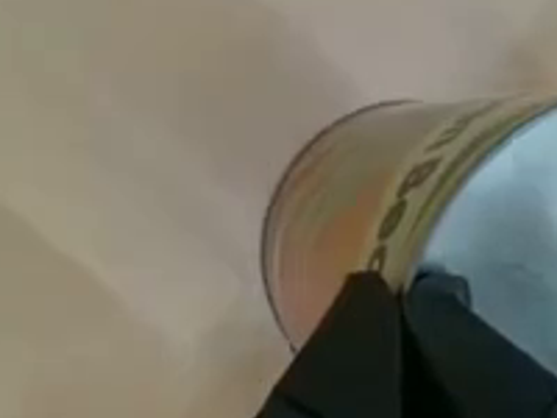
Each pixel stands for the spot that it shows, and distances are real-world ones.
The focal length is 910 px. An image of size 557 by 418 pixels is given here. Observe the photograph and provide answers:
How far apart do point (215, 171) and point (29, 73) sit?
0.061 metres

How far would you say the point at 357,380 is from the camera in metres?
0.075

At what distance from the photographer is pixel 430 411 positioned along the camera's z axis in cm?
7.9

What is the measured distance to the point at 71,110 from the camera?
10.01 inches

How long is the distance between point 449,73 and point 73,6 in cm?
11.6

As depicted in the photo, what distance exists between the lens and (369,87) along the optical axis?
0.895 ft

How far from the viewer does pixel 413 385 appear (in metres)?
0.083

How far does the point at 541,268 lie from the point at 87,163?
164mm

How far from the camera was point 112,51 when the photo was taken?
0.253 metres

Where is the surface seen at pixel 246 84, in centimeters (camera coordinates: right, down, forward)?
(-0.9, -3.7, 26.4)

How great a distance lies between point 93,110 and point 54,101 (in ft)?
0.036

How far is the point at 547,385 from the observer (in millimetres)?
75

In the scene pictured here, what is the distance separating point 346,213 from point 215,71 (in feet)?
0.422

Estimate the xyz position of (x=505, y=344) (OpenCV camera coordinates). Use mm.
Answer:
(21, 13, 84)

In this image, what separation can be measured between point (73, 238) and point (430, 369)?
19.9cm

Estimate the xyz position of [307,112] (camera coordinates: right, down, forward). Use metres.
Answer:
(0.009, -0.030, 0.271)

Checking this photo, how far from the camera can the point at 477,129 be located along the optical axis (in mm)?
118

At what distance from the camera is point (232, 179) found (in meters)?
0.271
